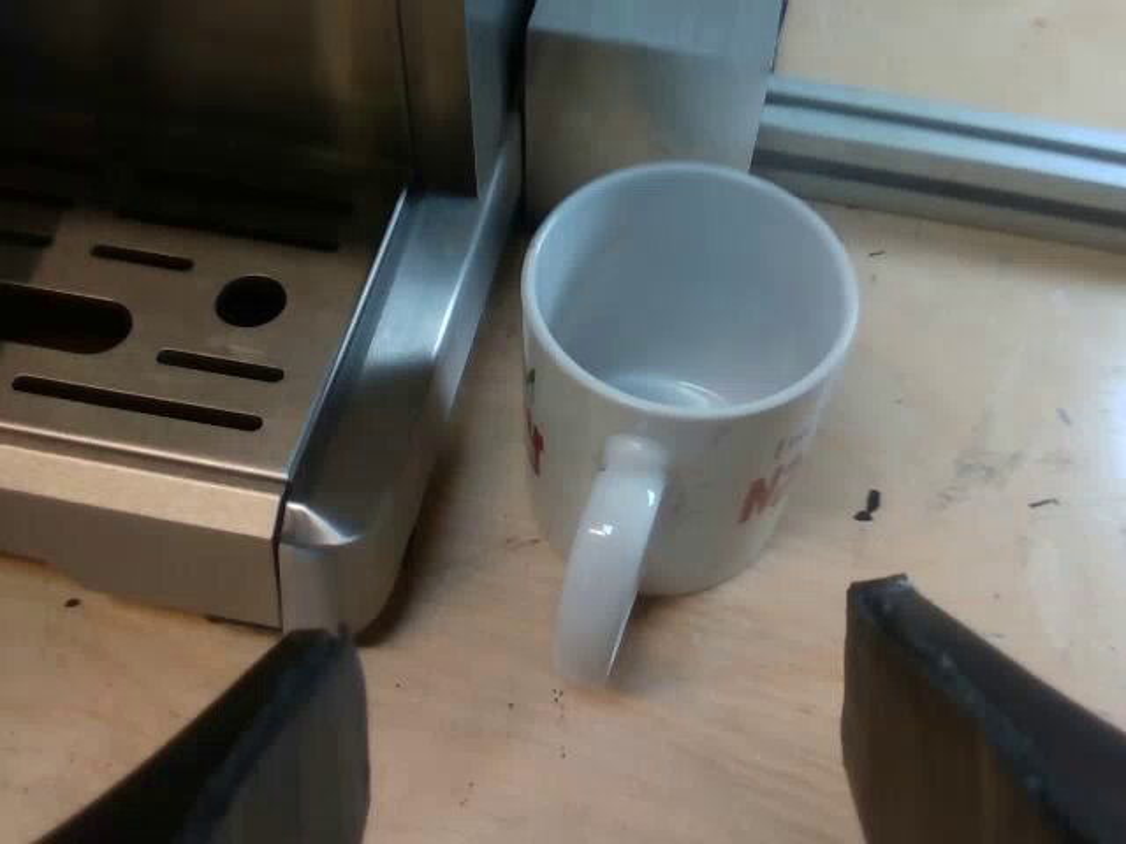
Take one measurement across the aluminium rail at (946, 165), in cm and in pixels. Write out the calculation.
Actual size: about 4.0 cm
Endpoints: (937, 218), (956, 107)
Size in the image = sqrt((956 - 937)^2 + (218 - 107)^2) = 113 px
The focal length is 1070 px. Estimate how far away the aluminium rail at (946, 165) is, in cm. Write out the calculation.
Distance from the camera = focal length * actual size / size in the image = 1070 * 4.0 / 113 = 37.9 cm
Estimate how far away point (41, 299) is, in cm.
30.0
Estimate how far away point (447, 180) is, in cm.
32.9
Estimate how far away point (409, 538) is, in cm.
32.8
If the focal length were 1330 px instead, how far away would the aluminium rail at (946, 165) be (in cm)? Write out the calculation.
Distance from the camera = focal length * actual size / size in the image = 1330 * 4.0 / 113 = 47.1 cm
